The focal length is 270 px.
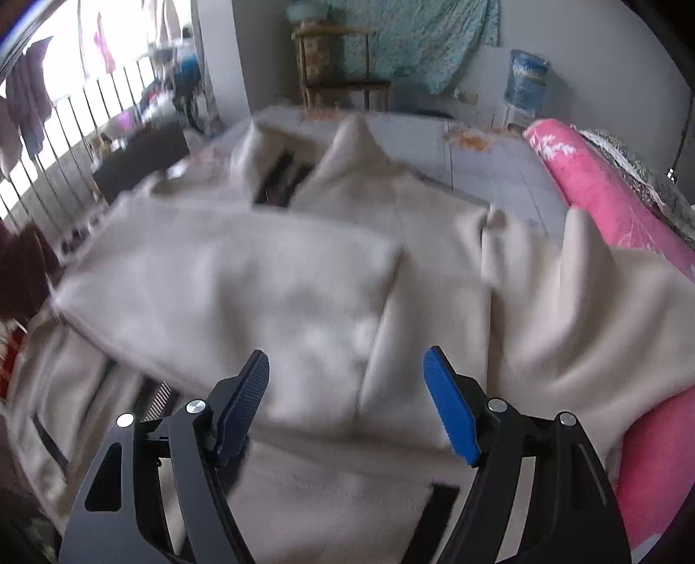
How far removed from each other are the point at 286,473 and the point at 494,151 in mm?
452

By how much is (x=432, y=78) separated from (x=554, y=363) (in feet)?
5.951

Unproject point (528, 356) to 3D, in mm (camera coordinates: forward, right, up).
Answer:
(123, 106, -40)

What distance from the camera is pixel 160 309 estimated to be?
16.5cm

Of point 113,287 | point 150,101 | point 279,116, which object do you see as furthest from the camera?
point 150,101

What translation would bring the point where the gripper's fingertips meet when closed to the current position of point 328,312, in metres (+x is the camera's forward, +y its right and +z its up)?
(0.021, -0.010, 0.022)

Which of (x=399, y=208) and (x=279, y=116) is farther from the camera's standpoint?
(x=279, y=116)

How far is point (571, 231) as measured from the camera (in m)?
0.139

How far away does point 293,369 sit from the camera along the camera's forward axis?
13.2 centimetres

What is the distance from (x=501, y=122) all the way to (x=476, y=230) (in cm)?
162.5

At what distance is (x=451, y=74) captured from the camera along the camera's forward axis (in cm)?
116.4

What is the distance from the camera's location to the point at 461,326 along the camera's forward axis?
0.454 feet

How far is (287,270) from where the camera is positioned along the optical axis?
0.570 feet

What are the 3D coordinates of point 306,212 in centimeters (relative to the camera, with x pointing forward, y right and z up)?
(22.9, -3.3, 6.6)

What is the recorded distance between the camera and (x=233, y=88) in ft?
3.886

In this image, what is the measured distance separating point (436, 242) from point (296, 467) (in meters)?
0.185

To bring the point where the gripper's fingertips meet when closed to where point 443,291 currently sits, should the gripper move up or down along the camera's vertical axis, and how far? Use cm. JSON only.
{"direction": "up", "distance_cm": 3.4}

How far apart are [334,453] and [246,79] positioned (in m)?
1.746

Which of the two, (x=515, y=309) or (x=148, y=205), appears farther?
(x=148, y=205)

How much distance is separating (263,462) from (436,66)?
1.911 m

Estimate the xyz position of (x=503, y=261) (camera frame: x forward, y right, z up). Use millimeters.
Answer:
(179, 123, 20)

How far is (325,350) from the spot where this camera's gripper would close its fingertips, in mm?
13

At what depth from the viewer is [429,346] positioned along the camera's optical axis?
0.133 metres

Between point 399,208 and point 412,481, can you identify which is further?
point 399,208

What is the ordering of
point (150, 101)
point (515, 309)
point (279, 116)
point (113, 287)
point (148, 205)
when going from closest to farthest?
point (515, 309)
point (113, 287)
point (148, 205)
point (279, 116)
point (150, 101)

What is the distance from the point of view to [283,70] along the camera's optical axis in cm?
130.2

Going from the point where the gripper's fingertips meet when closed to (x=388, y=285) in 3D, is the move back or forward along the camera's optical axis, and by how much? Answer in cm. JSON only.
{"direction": "forward", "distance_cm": 2.6}
